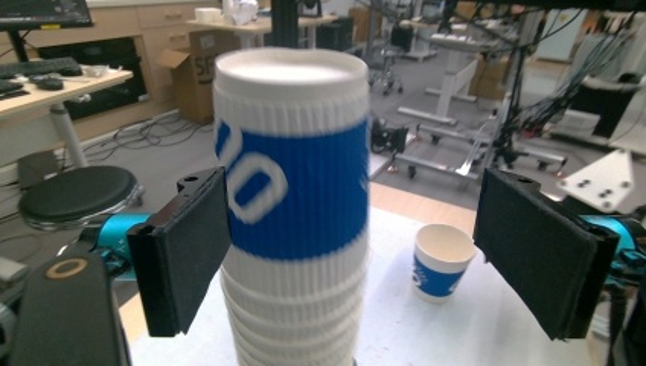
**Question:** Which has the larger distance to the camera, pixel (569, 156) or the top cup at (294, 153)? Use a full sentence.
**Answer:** Between the top cup at (294, 153) and pixel (569, 156), the one that lies farther from the camera is pixel (569, 156).

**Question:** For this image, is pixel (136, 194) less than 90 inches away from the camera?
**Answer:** yes

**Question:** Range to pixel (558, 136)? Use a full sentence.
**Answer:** Relative to the camera, pixel (558, 136) sits at a depth of 2492 millimetres.

